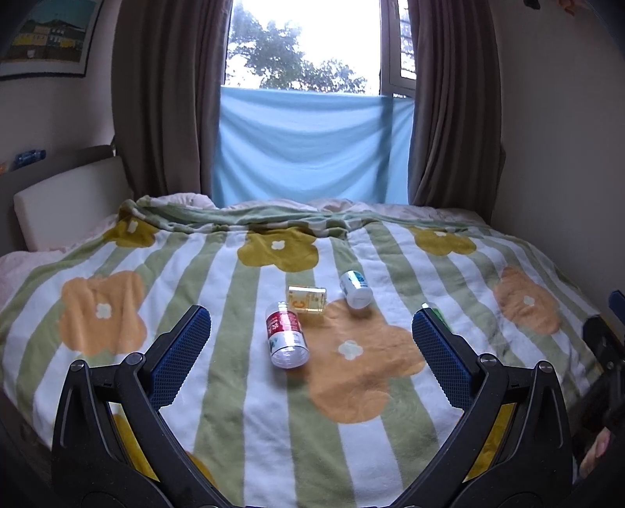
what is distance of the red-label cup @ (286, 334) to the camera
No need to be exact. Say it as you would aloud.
fifteen inches
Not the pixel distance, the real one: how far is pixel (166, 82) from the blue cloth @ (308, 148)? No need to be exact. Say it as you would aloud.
thirty-four inches
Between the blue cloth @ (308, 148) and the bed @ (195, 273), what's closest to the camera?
the bed
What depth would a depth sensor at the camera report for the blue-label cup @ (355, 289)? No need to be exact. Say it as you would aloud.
twenty-one inches
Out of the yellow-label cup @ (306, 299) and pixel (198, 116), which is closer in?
the yellow-label cup @ (306, 299)
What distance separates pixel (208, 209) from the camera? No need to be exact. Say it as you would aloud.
thirty-seven inches
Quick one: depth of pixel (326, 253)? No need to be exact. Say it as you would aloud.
thirty inches
